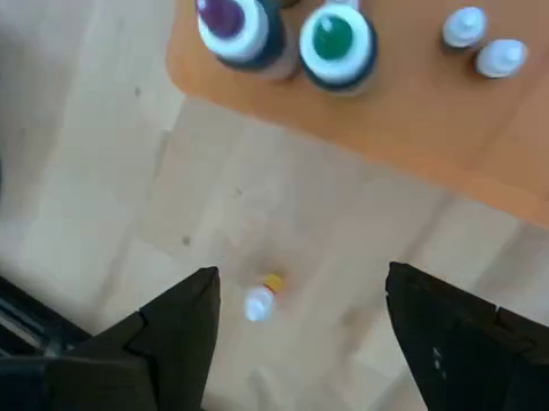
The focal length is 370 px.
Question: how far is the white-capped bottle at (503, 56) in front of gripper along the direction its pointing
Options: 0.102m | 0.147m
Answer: 0.102m

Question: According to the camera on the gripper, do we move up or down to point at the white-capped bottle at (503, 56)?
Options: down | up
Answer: up

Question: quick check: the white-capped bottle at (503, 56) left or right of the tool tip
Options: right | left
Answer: right

